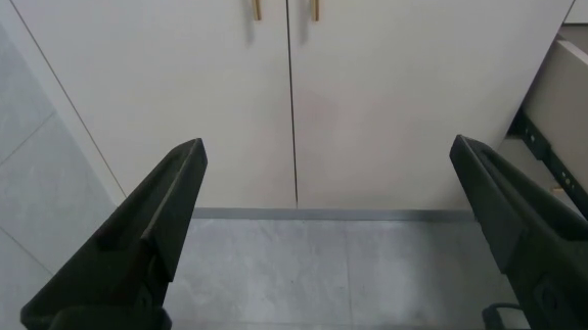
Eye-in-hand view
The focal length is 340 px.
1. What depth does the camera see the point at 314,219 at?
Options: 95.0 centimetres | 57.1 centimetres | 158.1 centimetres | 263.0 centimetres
95.0 centimetres
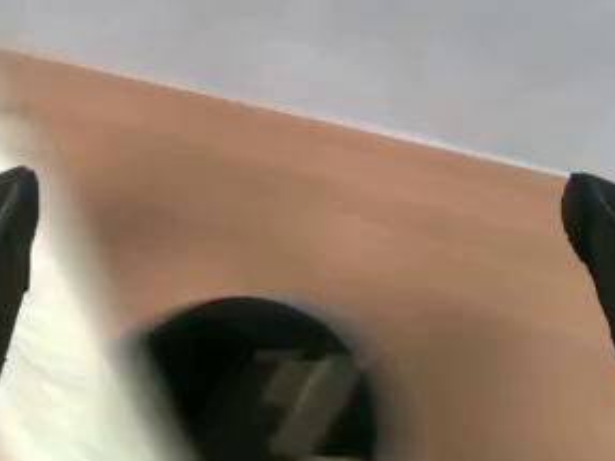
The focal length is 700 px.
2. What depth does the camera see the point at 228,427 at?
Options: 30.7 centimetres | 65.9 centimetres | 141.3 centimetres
30.7 centimetres
